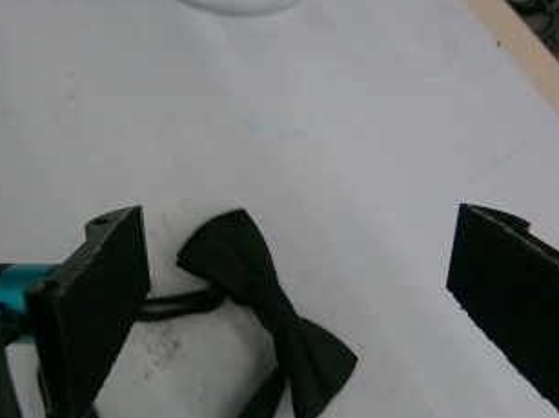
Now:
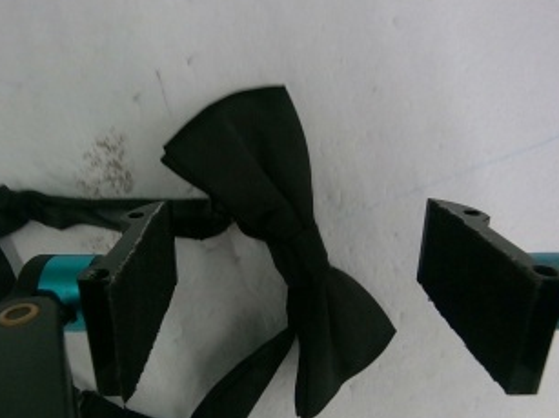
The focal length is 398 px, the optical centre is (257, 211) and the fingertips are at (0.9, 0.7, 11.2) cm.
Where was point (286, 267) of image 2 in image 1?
[268, 323]
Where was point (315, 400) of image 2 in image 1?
[308, 414]
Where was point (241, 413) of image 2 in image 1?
out of view
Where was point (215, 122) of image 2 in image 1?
[205, 234]
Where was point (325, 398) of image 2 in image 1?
[315, 412]
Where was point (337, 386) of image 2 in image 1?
[324, 404]
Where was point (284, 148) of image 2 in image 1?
[252, 245]
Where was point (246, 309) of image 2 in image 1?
[249, 365]
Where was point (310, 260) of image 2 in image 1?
[283, 314]
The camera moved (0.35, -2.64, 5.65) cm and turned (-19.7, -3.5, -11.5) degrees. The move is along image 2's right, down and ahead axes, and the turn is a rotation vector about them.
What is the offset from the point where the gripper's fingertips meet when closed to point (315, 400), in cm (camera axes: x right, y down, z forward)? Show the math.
Match in image 1: (308, 414)
Lens distortion: small
Corrected for the turn = (308, 414) rotated by (19.7, 3.5, 11.5) degrees = (302, 271)
Shift in y = 271 - 400 = -129 px
Pixels from centre = 271 - 211 = 60 px
Depth = (focal length * move down - pixels from centre * move ahead) / shift = (398 * (-2.64) - 60 * 5.65) / (-129) = (-1050.72 - 339) / (-129) = -1389.72 / (-129) = 10.8 cm
Right of the camera = (x - centre x) * depth / focal length = (315 - 257) * 10.8 / 398 = 1.6 cm
Down from the camera = (y - centre y) * depth / focal length = (400 - 211) * 10.8 / 398 = 5.1 cm
Offset = (right, down, depth) - fingertips = (1.6, 5.1, 10.8) - (0.9, 0.7, 11.2) = (0.7, 4.4, -0.4) cm
Between the fingers? no
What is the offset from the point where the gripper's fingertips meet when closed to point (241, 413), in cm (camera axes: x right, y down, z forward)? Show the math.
Match in image 1: out of view, so can't triangulate
Estimated depth ≈ 12.5 cm
Right of the camera = (x - centre x) * depth / focal length = (241 - 257) * 12.5 / 398 = -0.5 cm
Down from the camera = (y - centre y) * depth / focal length = (413 - 211) * 12.5 / 398 = 6.3 cm
Offset = (right, down, depth) - fingertips = (-0.5, 6.3, 12.5) - (0.9, 0.7, 11.2) = (-1.4, 5.6, 1.3) cm
Between the fingers? no
